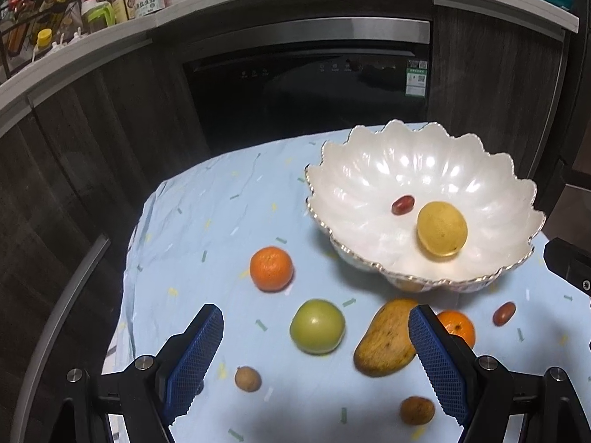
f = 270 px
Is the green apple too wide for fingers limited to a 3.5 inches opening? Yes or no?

no

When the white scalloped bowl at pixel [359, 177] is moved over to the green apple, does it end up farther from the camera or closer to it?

closer

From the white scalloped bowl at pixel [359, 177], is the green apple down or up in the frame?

down

